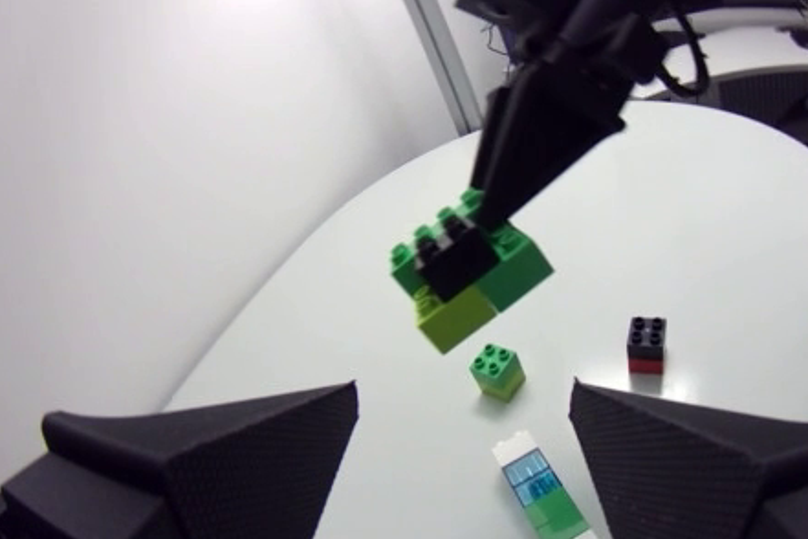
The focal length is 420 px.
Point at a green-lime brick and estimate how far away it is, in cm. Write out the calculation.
Position in the image: (449, 321)
Endpoints: (422, 329), (476, 287)
Span in the image = √((476 - 422)² + (329 - 287)²) = 68 px
Actual span ≈ 3.0 cm
Depth = focal length × actual span / span in the image = 420 × 3.0 / 68 = 18.5 cm
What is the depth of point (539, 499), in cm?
25.5
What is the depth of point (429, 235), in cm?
19.9
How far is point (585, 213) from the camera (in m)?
0.541
